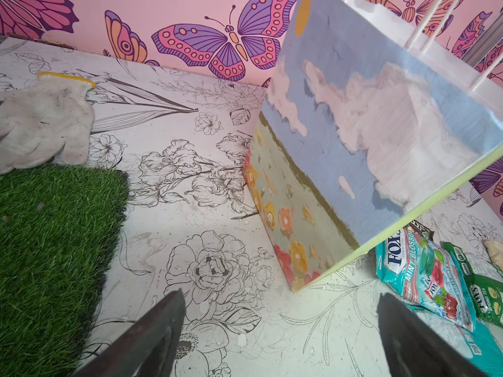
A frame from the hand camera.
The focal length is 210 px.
<question>In the wrist camera, up or down from the end effector centerline, how far is the cloth glove at (41, 122)?</question>
<answer>up 2.6 cm</answer>
<question>Lateral offset, tool tip to the cloth glove at (41, 122)?</question>
<answer>left 35.0 cm</answer>
<question>How far must you still advance to be level with the cloth glove at (41, 122)?</question>
<answer>approx. 25.0 cm</answer>
